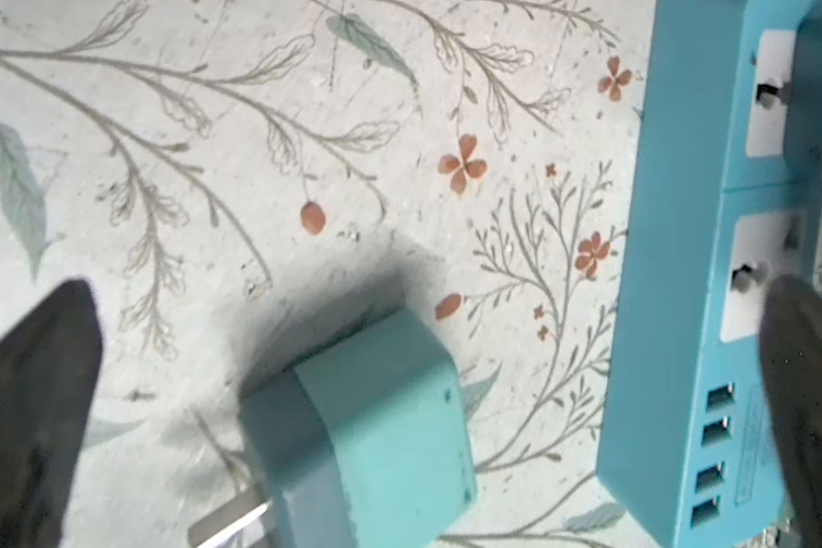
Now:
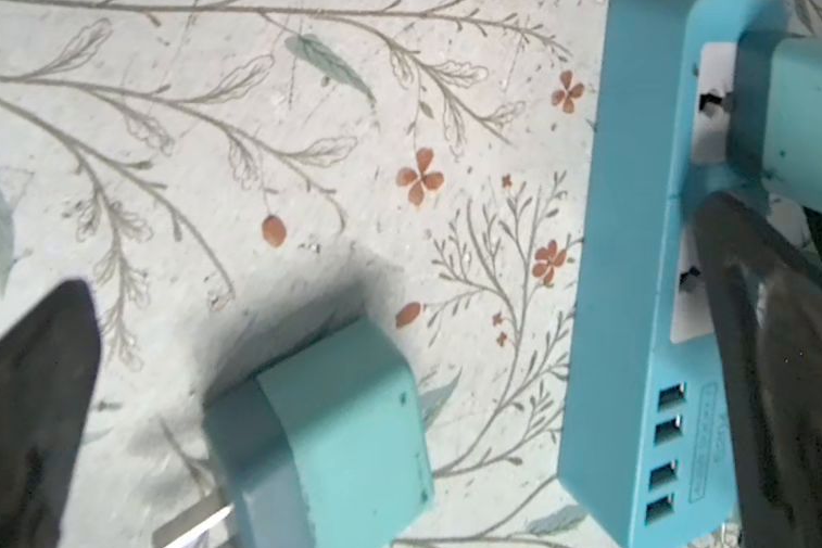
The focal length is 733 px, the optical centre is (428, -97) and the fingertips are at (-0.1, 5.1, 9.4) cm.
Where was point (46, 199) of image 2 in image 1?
[79, 181]
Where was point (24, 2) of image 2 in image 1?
out of view
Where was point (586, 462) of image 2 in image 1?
[627, 460]
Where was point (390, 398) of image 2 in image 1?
[434, 395]
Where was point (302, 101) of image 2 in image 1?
[343, 83]
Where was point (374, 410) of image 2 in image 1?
[417, 406]
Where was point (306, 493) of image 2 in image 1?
[347, 490]
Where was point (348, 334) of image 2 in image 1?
[387, 326]
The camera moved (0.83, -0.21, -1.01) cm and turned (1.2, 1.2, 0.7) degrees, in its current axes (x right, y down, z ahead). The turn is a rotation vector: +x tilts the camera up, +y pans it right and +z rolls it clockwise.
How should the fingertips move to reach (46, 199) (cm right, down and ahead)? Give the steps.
In image 1: (79, 181)
Lens distortion: small
With the camera's turn undone = (79, 181) rotated by (-1.2, -1.2, -0.7) degrees = (61, 206)
Parallax in x = 61 - 46 = 15 px
Pixels from centre = 61 - 428 = -367 px
Depth = (focal length · move right - pixels from centre · move ahead) / parallax = (733 · 0.83 - (-367) · (-1.01)) / 15 = (608.39 - 370.67) / 15 = 237.72 / 15 = 15.8 cm
Right of the camera ≈ -8.3 cm
Down from the camera ≈ 6.0 cm
Offset = (right, down, depth) - fingertips = (-8.3, 6.0, 15.8) - (-0.1, 5.1, 9.4) = (-8.2, 0.9, 6.4) cm
Would the fingertips close on that exact spot? no
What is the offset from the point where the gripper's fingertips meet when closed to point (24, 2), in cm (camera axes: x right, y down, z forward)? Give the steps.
In image 1: out of view, so can't triangulate
Estimated depth ≈ 15.2 cm
Right of the camera ≈ -8.4 cm
Down from the camera ≈ 1.9 cm
Offset = (right, down, depth) - fingertips = (-8.4, 1.9, 15.2) - (-0.1, 5.1, 9.4) = (-8.3, -3.2, 5.8) cm
Would the fingertips close on that exact spot? no
